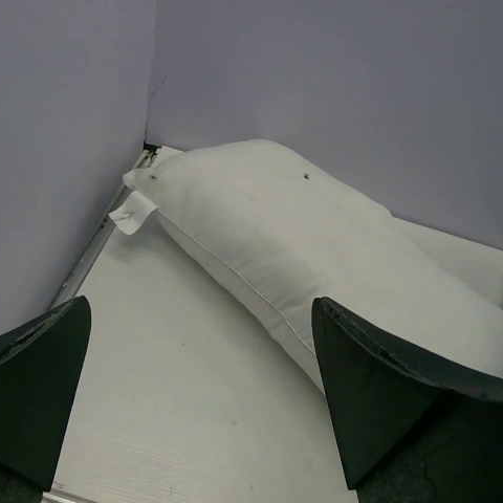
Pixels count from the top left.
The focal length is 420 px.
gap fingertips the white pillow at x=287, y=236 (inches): 17
